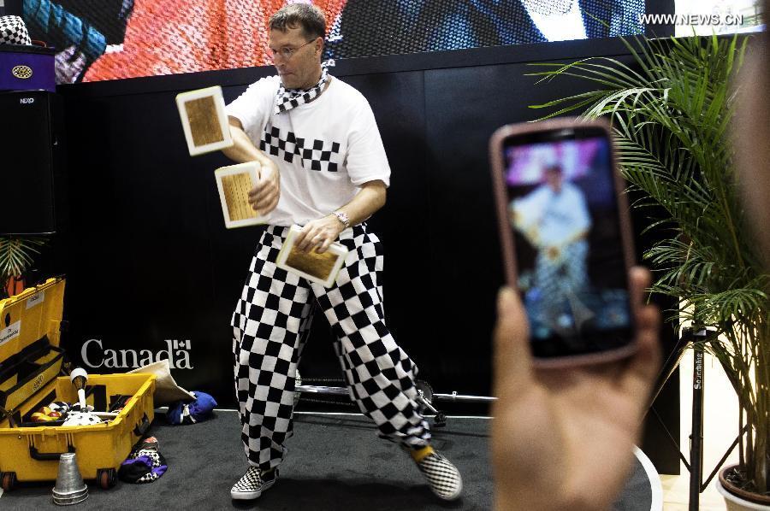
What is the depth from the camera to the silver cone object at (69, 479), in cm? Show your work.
Edge pixels: (69, 452), (69, 505)
True size parallel to the image plane ≈ 20.2 cm
Size in pixels = 505 - 452 = 53 px
Focal length ≈ 780 px
Depth = focal length × true size / size in pixels = 780 × 20.2 / 53 = 297.3 cm
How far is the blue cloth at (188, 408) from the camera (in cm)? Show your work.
Edge pixels: (169, 424), (211, 395)
True size parallel to the image plane ≈ 24.9 cm
Size in pixels = √((211 - 169)² + (424 - 395)²) = 51 px
Depth = focal length × true size / size in pixels = 780 × 24.9 / 51 = 380.8 cm
